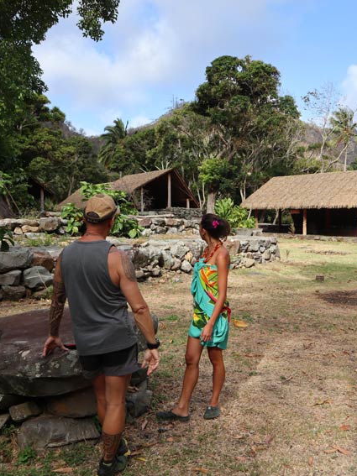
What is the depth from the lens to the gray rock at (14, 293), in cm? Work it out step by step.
Edges: (1, 293), (27, 292)
Real span across the view ≈ 41.4 cm
Span in pixels = √((27 - 1)² + (293 - 292)²) = 26 px
Focal length ≈ 430 px
Depth = focal length × real span / span in pixels = 430 × 41.4 / 26 = 684.7 cm
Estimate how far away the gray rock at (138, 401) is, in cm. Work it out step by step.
Edges: (140, 383), (140, 416)
Real span across the view ≈ 25.4 cm
Span in pixels = 416 - 383 = 33 px
Depth = focal length × real span / span in pixels = 430 × 25.4 / 33 = 331.0 cm
